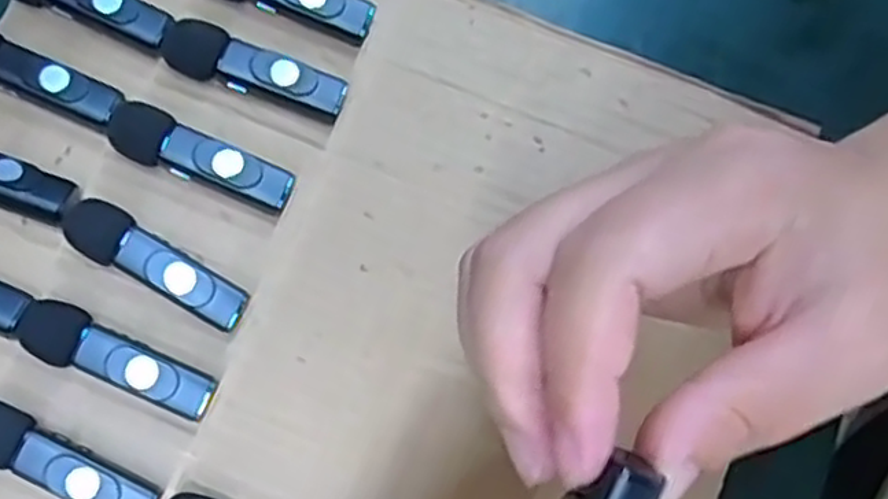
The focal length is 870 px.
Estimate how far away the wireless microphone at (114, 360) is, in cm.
28.0
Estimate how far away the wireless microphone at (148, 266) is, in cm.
28.8
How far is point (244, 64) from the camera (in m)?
0.297
